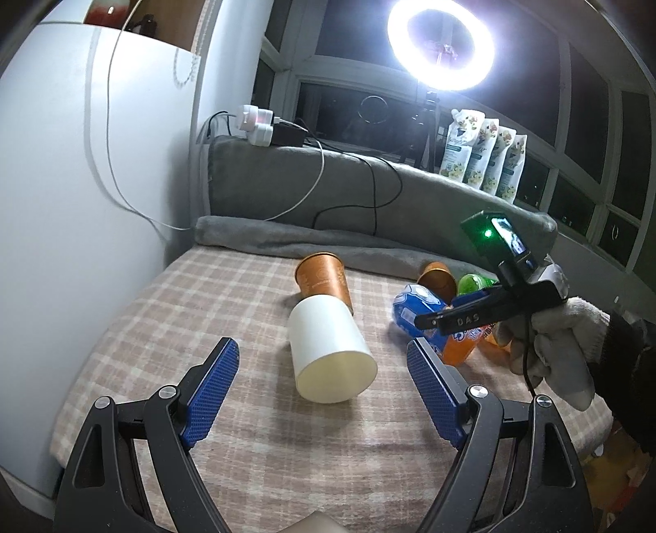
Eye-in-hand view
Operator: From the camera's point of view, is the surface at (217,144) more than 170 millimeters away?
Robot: Yes
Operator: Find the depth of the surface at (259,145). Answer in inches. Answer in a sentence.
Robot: In camera coordinates, the surface at (259,145) has a depth of 16.4 inches.
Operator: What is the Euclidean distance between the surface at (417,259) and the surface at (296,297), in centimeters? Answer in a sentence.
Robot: The segment joining the surface at (417,259) and the surface at (296,297) has a length of 24.3 centimeters.
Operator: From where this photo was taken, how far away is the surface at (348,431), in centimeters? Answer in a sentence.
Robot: Relative to the camera, the surface at (348,431) sits at a depth of 19.9 centimeters.
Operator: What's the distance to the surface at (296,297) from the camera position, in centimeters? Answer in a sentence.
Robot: In camera coordinates, the surface at (296,297) has a depth of 36.8 centimeters.
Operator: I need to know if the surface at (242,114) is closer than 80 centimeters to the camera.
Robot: Yes
